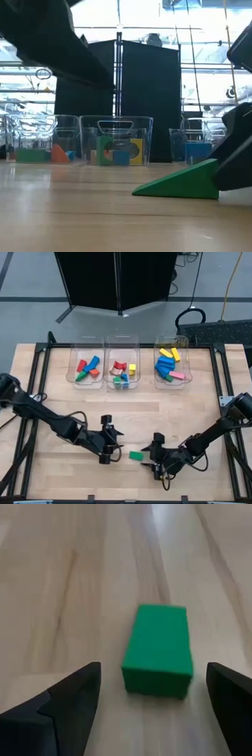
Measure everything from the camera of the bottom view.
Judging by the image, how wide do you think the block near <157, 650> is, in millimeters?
29 mm
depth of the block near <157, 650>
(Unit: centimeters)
10.4 cm
